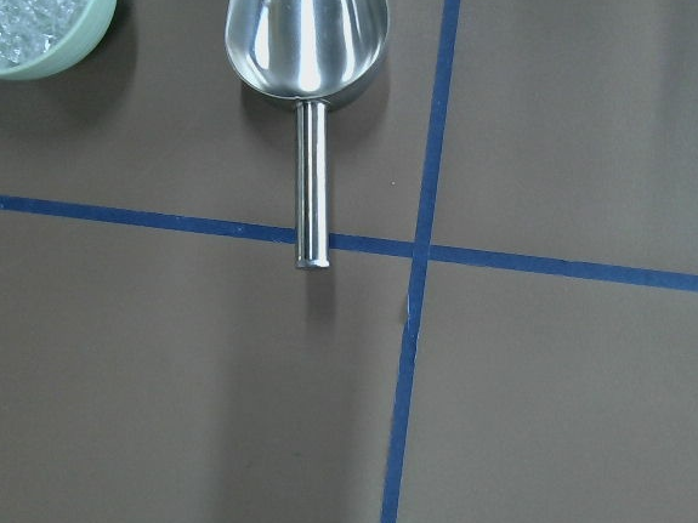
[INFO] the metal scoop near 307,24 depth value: 34.0 centimetres
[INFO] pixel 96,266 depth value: 38.0 centimetres
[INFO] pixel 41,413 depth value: 38.2 centimetres
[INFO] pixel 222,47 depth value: 37.3 centimetres
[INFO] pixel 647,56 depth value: 34.0 centimetres
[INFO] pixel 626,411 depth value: 33.8 centimetres
